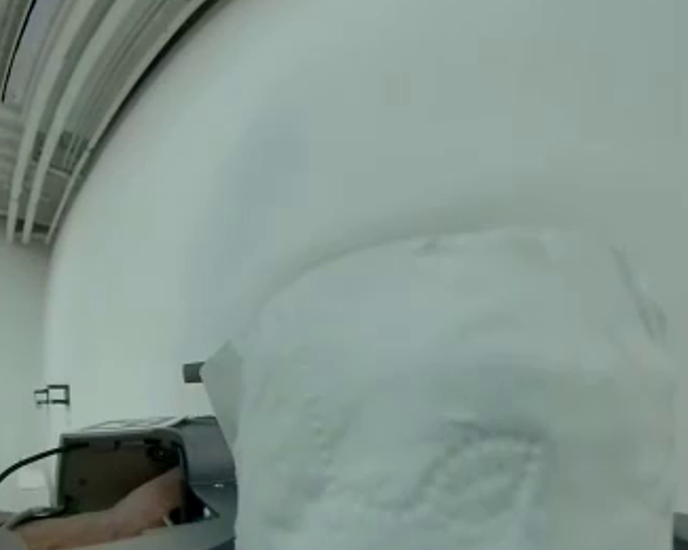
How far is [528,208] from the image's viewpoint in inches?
9.90

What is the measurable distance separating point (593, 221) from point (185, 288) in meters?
0.622

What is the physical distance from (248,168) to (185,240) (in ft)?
0.654

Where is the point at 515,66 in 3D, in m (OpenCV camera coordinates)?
(0.164, -0.237, 0.296)

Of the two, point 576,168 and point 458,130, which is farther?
point 458,130

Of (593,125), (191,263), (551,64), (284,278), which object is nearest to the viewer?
(593,125)

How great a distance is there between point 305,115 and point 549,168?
36.0 centimetres

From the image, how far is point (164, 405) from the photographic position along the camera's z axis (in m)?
0.586

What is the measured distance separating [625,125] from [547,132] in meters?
0.073

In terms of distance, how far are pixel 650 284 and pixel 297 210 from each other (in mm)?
400

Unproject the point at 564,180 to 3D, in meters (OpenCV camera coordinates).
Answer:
(0.183, -0.092, 0.236)

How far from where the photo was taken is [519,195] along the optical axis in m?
0.259

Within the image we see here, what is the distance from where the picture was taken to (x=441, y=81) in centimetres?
34.9

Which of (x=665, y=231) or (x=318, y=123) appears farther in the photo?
(x=318, y=123)

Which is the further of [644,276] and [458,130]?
[458,130]

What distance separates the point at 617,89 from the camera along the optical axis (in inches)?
8.77

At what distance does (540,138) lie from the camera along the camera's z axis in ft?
0.850

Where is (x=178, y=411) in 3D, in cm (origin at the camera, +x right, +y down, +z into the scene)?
(-30.8, 22.6, 54.7)

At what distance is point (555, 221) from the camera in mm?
233

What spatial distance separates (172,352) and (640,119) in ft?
2.454

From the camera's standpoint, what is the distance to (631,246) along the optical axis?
0.188 metres

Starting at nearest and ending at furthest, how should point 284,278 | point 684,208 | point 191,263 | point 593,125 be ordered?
point 684,208
point 593,125
point 284,278
point 191,263

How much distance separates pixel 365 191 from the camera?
14.64 inches
